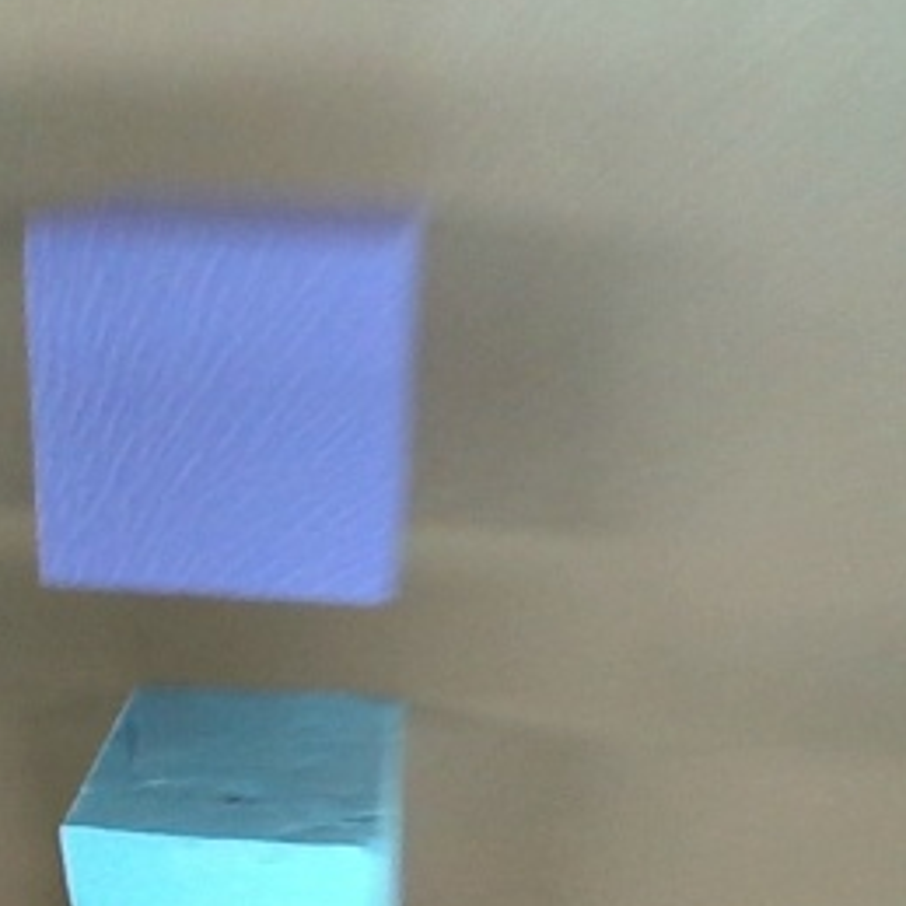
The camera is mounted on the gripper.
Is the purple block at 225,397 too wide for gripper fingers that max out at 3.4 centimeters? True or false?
true
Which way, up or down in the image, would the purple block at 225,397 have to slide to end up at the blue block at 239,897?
down
